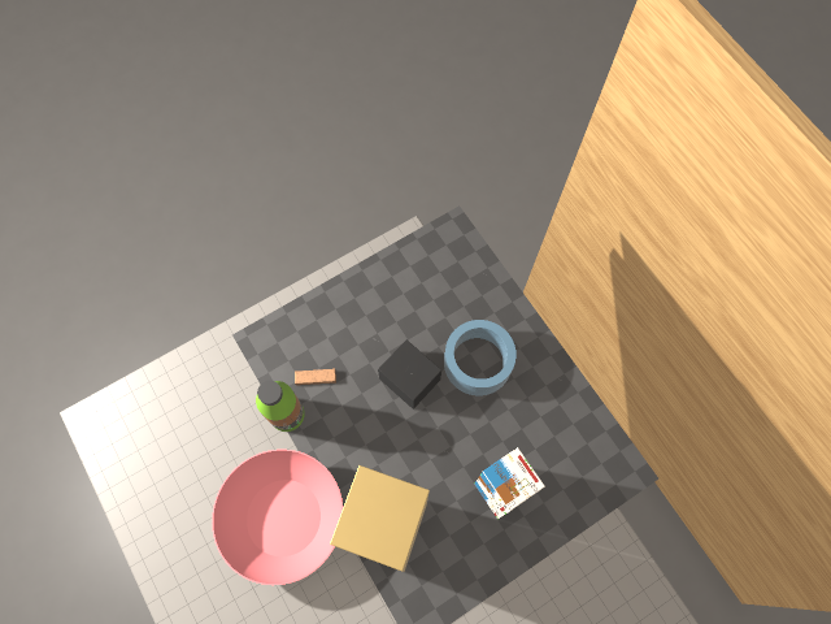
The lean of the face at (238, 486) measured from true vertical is 38 degrees.
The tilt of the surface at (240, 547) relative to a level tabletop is 46 degrees.
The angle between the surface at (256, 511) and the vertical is 90 degrees.
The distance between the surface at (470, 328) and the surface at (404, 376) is 0.120 meters.
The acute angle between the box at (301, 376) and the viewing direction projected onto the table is 86 degrees.
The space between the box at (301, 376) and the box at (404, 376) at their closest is 0.064 meters.
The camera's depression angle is 70 degrees.
